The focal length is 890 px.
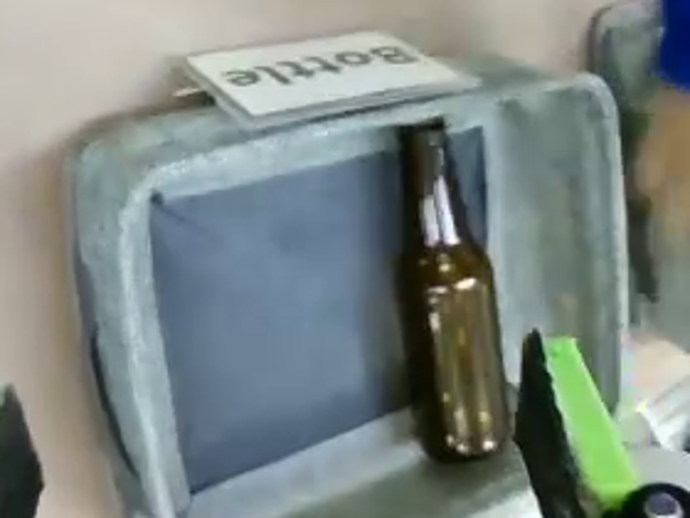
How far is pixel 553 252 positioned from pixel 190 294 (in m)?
0.223

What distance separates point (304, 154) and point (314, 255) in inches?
2.17

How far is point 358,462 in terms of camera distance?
508mm

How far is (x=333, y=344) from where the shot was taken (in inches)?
19.19

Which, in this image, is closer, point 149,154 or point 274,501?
point 149,154

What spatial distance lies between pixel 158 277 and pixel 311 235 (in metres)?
0.086

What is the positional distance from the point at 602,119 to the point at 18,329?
319mm

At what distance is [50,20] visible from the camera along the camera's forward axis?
0.375 meters

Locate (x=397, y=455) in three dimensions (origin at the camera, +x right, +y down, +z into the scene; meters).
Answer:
(0.033, 0.116, 0.519)

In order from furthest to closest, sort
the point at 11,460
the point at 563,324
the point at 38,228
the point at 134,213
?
the point at 563,324
the point at 38,228
the point at 134,213
the point at 11,460

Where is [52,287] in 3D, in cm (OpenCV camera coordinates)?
(-13.5, 1.5, 40.1)

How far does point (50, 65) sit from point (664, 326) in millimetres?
418

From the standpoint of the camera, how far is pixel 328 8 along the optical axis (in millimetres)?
449

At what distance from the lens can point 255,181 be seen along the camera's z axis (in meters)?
0.438

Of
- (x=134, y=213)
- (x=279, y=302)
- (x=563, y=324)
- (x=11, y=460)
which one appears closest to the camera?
(x=11, y=460)

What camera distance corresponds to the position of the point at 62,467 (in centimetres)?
42.4

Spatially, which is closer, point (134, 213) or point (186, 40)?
point (134, 213)

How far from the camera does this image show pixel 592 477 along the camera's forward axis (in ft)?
0.361

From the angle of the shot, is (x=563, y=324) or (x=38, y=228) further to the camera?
(x=563, y=324)

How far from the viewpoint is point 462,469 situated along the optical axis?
50.4 cm

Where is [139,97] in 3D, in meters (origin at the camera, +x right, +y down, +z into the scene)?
(-0.096, -0.075, 0.404)

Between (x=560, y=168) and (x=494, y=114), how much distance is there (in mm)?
50

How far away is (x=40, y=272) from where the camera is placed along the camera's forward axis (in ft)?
1.302
